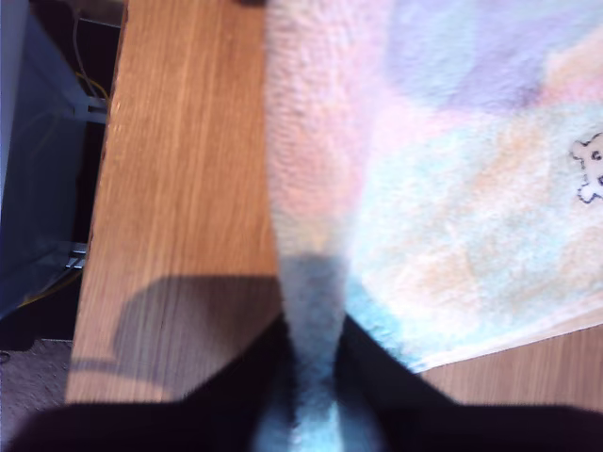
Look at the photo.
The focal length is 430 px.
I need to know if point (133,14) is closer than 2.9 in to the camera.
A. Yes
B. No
B
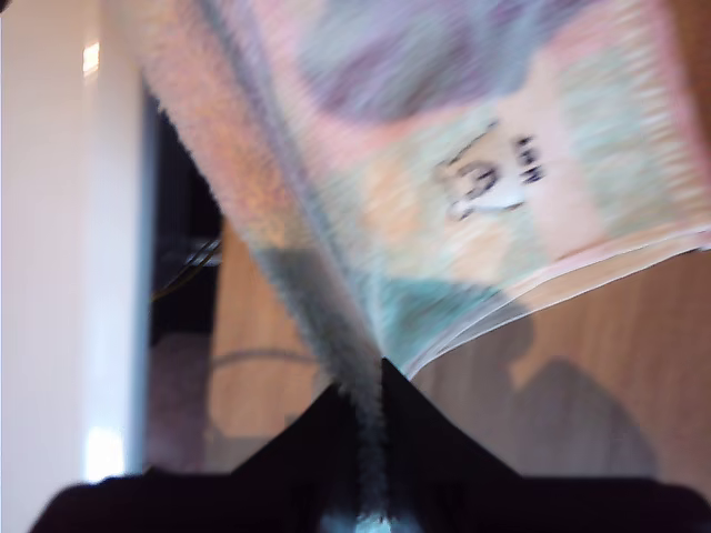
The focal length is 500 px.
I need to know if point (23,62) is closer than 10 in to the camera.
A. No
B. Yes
B
